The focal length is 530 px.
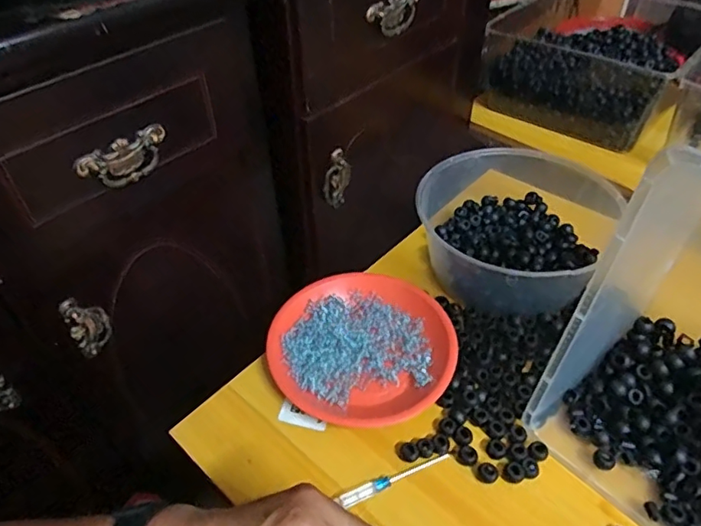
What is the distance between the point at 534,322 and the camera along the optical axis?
591 millimetres

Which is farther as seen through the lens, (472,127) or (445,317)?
(472,127)

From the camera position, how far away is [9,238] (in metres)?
0.47

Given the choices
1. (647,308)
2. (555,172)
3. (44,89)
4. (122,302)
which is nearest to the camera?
(44,89)

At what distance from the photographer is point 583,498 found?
1.542ft

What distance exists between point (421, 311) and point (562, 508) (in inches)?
9.10

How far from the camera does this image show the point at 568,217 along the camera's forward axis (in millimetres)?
680

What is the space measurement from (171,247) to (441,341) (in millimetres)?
322

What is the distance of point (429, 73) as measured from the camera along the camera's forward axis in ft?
2.46

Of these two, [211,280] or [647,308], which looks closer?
[647,308]

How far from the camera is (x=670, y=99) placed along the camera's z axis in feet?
2.51

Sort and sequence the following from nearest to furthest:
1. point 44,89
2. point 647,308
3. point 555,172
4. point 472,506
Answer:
point 44,89
point 472,506
point 647,308
point 555,172

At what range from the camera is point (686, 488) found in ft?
1.50

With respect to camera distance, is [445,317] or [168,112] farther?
[445,317]

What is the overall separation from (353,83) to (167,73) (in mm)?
223

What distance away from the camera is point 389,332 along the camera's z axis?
0.59 m

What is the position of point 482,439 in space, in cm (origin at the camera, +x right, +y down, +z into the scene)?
(12.3, 16.6, 50.6)

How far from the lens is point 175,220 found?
0.59 m

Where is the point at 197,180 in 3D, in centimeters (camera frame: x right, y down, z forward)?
(-17.0, -9.2, 57.8)

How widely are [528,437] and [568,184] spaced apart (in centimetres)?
48.7

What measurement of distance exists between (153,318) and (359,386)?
26.8 cm

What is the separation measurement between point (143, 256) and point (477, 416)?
0.39m

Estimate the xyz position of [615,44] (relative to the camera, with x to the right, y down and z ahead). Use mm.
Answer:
(428, -354, 870)
